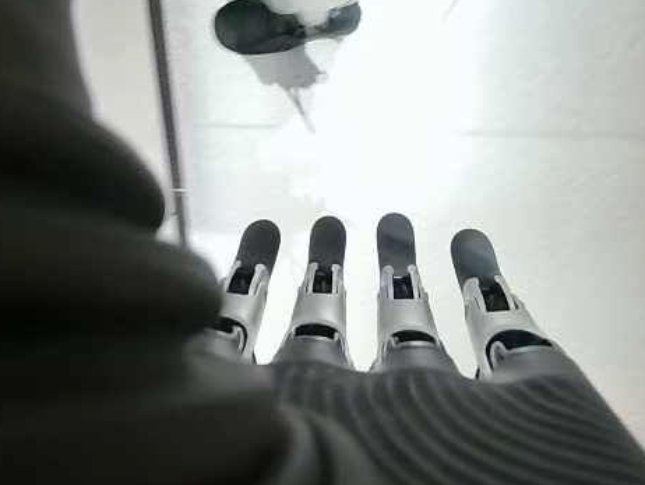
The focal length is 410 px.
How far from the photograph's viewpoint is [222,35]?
49.7cm

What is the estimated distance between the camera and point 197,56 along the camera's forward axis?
0.529 m

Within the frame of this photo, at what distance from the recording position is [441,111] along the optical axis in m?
0.537

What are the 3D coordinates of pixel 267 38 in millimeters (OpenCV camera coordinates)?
(-66, -246, 498)

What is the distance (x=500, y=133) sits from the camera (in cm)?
54.2

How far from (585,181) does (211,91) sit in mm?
511

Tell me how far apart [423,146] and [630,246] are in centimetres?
32.4

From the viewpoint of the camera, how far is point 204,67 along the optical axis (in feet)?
1.752

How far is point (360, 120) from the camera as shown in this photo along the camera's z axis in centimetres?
54.7

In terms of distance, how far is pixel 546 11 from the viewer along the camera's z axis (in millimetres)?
491

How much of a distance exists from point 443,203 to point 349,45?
24.3 cm

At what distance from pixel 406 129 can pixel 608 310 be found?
1.325ft

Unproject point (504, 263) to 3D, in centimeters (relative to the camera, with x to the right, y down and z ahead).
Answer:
(26.4, 3.1, 60.2)

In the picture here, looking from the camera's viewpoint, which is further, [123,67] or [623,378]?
[623,378]

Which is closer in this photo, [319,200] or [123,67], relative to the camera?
[123,67]

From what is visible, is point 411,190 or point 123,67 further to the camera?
point 411,190

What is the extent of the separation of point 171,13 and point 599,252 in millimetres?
655

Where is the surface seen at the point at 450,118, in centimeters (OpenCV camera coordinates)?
(16.7, -16.2, 53.9)

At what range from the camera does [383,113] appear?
1.781 feet

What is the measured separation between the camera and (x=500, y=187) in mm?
565

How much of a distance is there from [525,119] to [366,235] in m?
0.257
